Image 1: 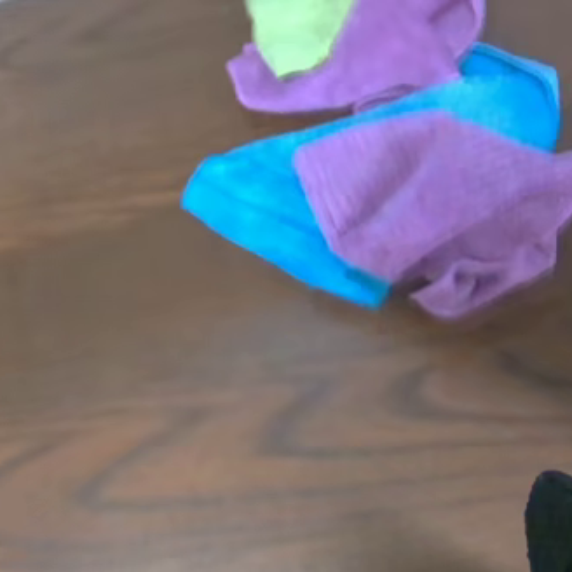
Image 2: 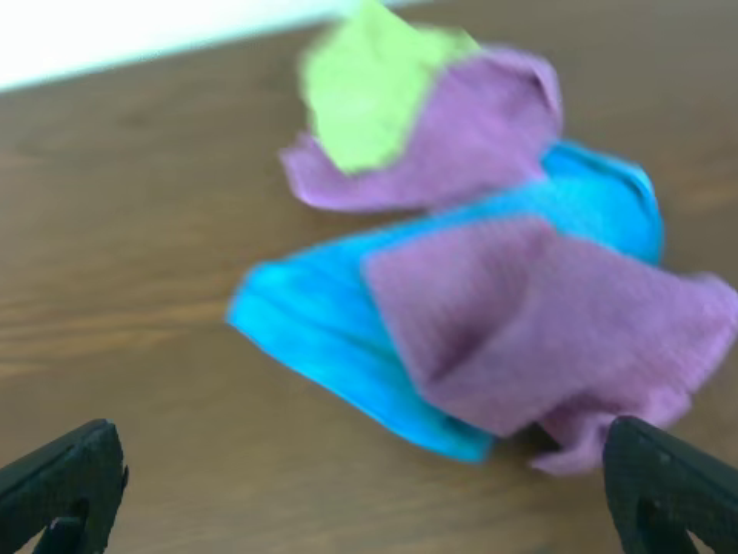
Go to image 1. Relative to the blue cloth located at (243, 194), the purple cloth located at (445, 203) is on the right in the image.
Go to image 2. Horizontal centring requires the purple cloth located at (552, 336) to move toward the left.
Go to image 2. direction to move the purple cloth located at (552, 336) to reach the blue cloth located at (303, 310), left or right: left
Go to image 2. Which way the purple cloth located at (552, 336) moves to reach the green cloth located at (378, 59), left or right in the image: left.
